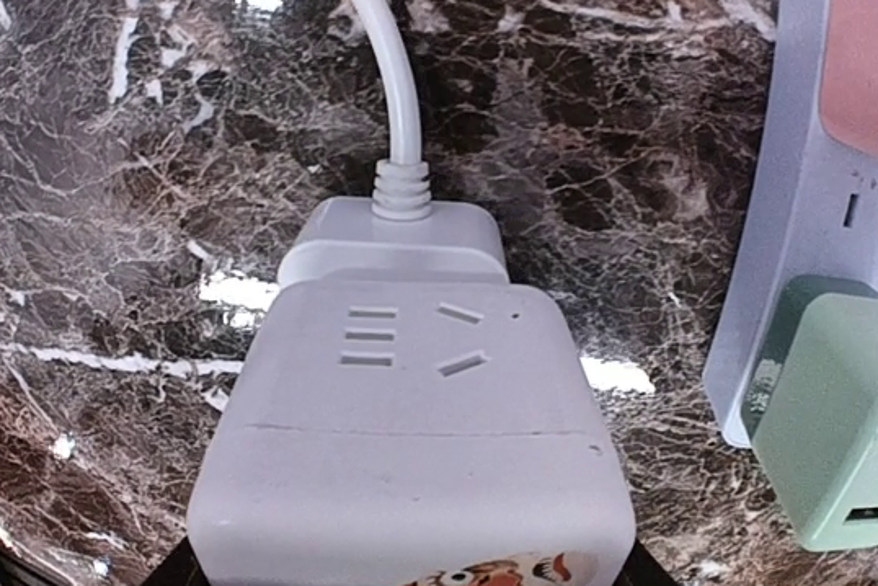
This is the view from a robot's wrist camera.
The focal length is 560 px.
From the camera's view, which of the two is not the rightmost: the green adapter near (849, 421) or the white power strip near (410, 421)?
the white power strip

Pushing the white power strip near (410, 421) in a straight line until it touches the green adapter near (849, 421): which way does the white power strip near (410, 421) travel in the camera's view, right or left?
right

